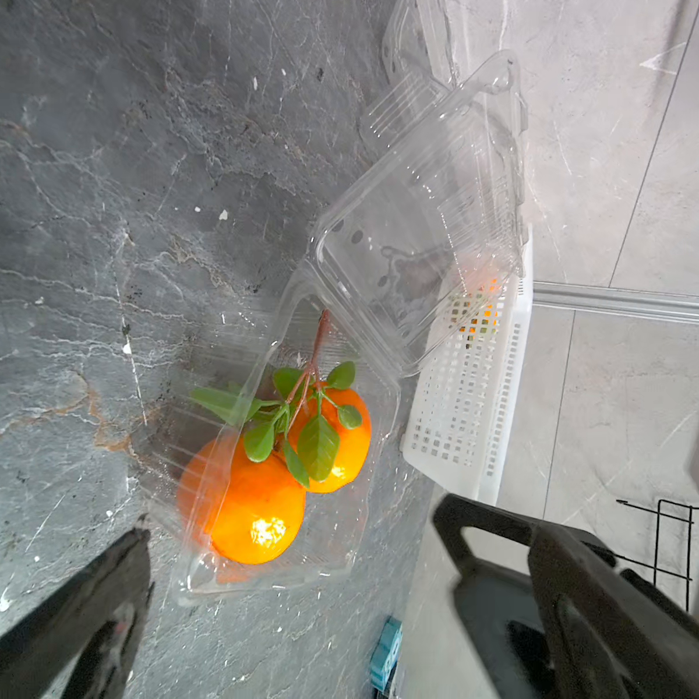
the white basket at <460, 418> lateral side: right
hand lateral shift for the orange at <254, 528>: left by 1.5 inches
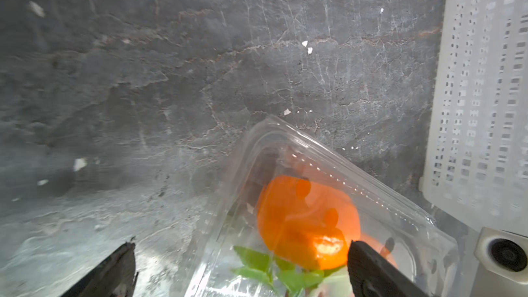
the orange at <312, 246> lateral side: right
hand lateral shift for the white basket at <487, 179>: right by 9.9 inches
